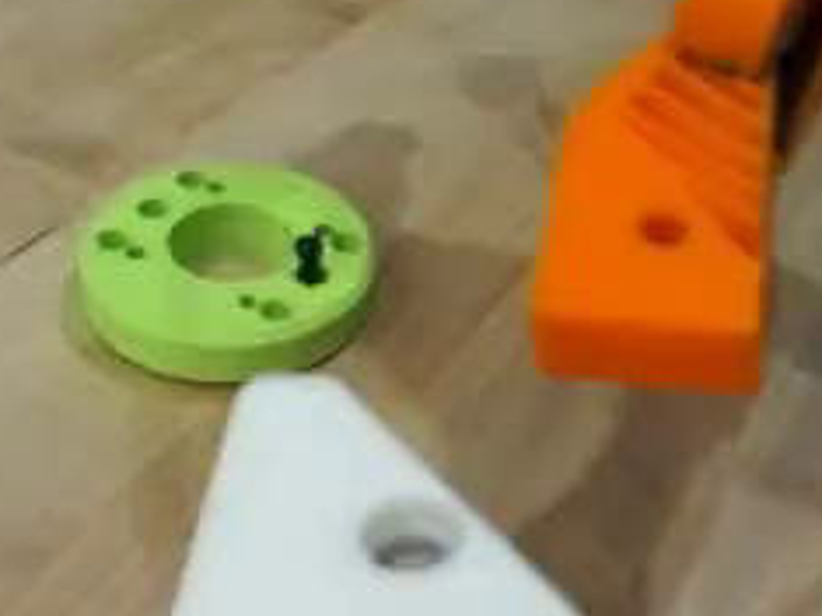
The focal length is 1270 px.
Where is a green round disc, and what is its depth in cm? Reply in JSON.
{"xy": [222, 302], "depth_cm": 37.2}
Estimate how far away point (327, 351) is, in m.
0.38
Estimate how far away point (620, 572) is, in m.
0.34
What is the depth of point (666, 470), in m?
0.38
